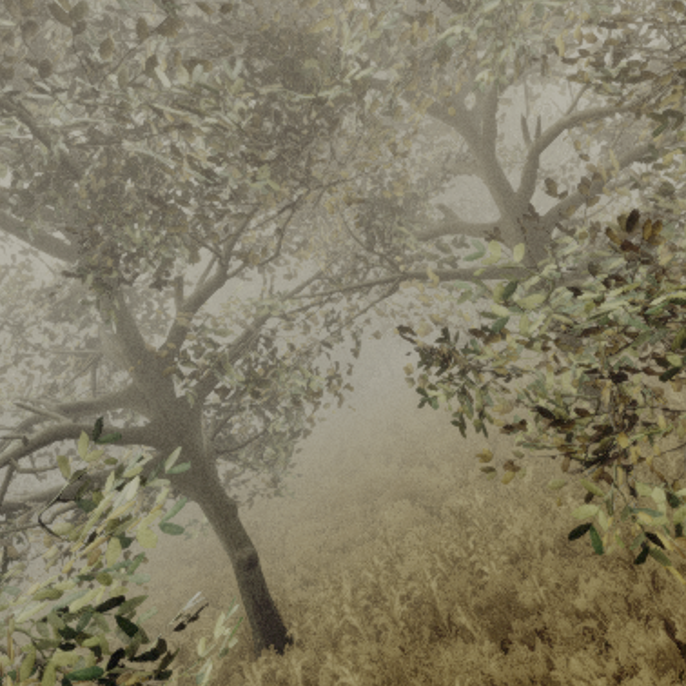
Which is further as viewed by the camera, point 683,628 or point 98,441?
point 683,628

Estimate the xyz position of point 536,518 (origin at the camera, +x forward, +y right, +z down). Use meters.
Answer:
(7.40, 2.39, 2.12)

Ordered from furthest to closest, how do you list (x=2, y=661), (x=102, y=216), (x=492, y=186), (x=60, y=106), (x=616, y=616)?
(x=492, y=186), (x=102, y=216), (x=60, y=106), (x=616, y=616), (x=2, y=661)

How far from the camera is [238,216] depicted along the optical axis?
6.58m

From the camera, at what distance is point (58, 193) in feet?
21.4

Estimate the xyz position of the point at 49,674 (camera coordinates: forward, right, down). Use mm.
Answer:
(3384, -1604, 1787)

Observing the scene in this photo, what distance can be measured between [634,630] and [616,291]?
3.07m

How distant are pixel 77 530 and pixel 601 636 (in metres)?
4.50

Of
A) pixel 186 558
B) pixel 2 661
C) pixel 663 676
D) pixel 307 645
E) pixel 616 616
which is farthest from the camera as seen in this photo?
pixel 186 558

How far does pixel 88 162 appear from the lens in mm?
6895

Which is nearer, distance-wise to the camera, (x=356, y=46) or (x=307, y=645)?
(x=356, y=46)

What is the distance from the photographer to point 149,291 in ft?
39.6

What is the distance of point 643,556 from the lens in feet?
12.5

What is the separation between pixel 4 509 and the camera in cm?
771

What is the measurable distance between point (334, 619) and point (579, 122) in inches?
262

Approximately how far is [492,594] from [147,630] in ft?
26.4

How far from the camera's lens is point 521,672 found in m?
5.08

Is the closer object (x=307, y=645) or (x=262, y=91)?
(x=262, y=91)

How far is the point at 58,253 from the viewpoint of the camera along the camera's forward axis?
321 inches

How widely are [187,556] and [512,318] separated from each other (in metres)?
12.9

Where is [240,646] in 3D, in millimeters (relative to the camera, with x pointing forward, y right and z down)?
(8712, -1452, 4251)

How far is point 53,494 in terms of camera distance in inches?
306

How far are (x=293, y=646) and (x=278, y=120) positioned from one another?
260 inches
